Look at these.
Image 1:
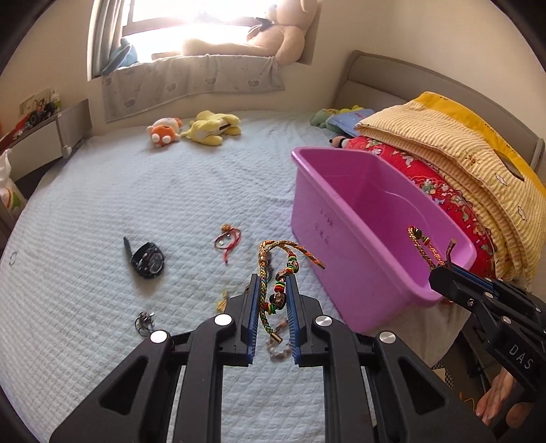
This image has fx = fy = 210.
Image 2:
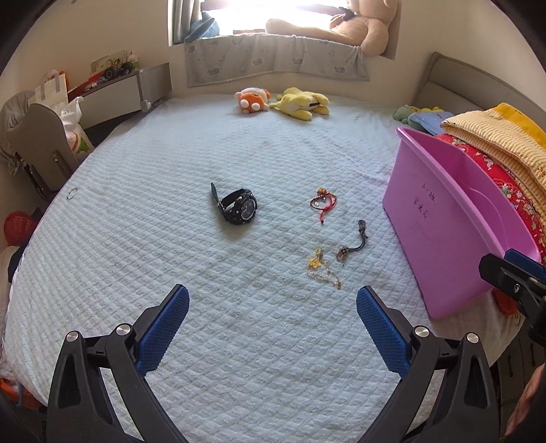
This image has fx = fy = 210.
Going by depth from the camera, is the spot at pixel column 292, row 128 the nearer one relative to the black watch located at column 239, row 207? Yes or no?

no

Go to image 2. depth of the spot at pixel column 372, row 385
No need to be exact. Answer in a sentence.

That's 20 centimeters.

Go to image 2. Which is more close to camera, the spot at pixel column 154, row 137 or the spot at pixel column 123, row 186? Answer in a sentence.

The spot at pixel column 123, row 186 is nearer.

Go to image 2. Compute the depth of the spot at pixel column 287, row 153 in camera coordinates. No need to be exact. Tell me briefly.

57 centimeters from the camera.

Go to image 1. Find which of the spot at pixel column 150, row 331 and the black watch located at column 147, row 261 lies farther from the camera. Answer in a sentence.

The farther one is the black watch located at column 147, row 261.

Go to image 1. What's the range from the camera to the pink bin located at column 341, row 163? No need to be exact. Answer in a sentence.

It's 45 centimeters away.

